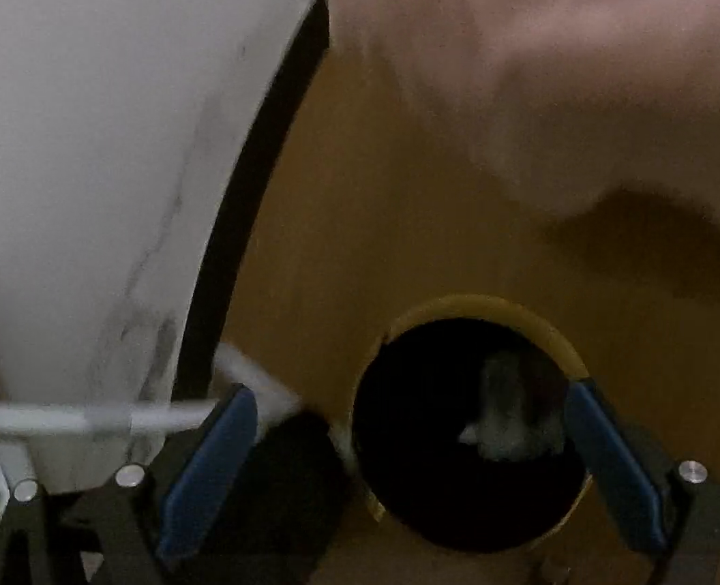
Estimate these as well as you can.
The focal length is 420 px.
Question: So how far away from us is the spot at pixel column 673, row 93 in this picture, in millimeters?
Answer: Around 165 mm.

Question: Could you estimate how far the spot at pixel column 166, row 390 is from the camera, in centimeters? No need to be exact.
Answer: Around 89 cm.

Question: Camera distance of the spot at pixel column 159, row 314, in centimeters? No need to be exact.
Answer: Around 83 cm.

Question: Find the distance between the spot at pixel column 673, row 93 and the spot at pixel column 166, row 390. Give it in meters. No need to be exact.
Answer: Around 1.02 m.

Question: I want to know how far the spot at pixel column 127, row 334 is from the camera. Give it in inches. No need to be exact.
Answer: Around 30 in.

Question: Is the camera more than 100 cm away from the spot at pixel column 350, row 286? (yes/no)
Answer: No.

